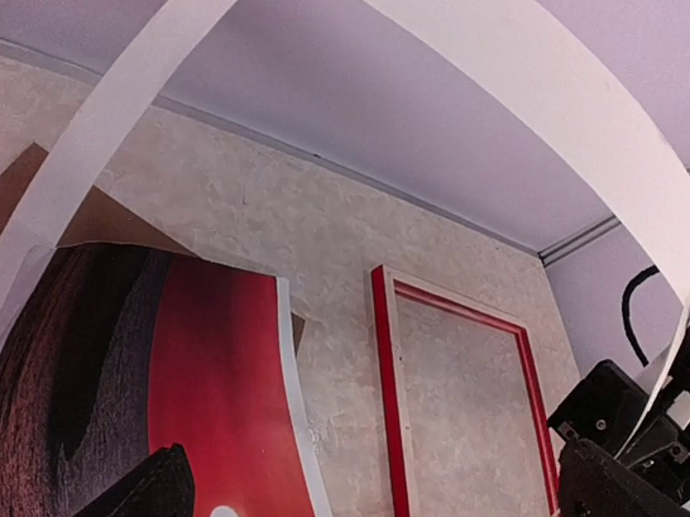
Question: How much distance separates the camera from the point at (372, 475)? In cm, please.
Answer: 38.7

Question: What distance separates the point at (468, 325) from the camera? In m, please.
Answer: 0.614

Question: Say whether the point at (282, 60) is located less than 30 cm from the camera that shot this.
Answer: no

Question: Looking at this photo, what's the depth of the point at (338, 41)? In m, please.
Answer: 0.435

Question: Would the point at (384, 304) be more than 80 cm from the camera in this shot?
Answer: no

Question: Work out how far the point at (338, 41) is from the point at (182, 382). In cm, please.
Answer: 36.3

